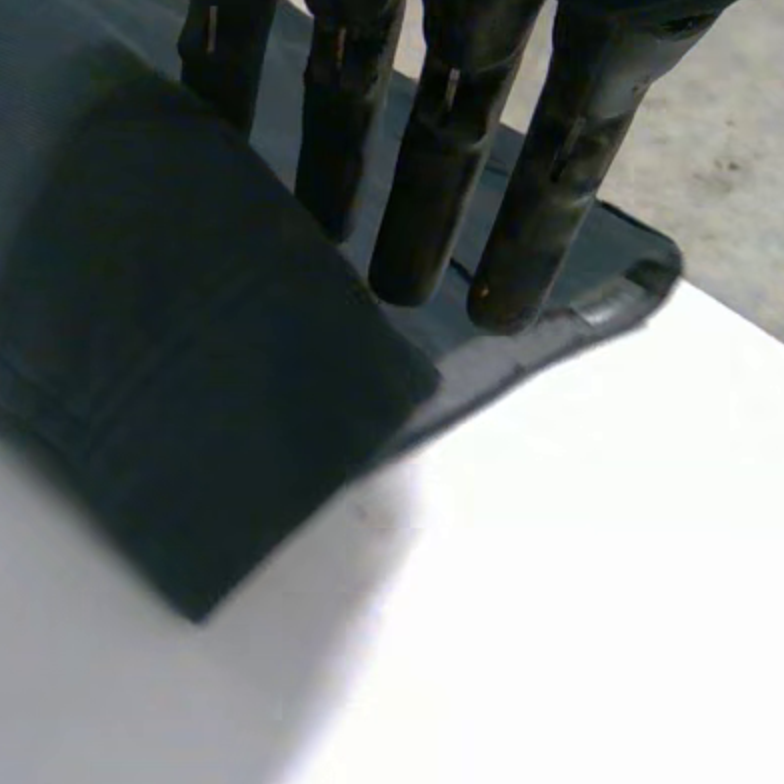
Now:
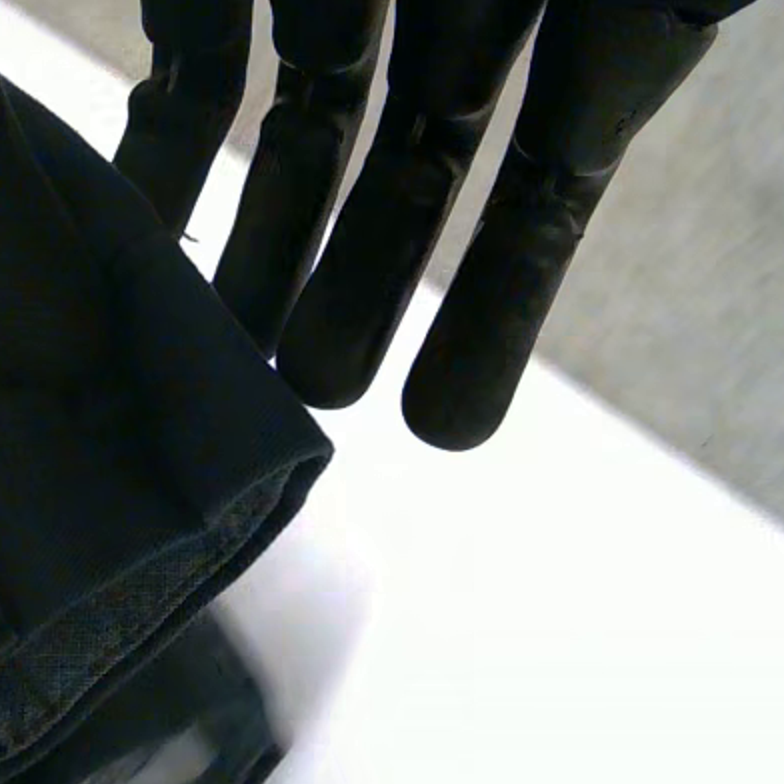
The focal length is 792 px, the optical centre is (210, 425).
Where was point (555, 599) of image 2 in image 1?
out of view
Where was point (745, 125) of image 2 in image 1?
out of view
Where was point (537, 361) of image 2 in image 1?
[733, 313]
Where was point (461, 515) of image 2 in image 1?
[694, 444]
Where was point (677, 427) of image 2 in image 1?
out of view
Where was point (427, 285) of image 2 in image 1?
hidden
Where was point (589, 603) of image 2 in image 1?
out of view
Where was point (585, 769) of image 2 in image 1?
out of view
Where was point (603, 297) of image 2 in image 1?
out of view
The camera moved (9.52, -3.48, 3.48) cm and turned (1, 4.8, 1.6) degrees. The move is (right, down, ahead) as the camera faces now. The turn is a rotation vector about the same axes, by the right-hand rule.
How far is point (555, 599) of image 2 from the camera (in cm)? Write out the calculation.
Same point in image 1: out of view, so can't triangulate
Depth ≈ 38.8 cm
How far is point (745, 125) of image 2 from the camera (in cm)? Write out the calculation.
Same point in image 1: out of view, so can't triangulate
Depth ≈ 46.7 cm
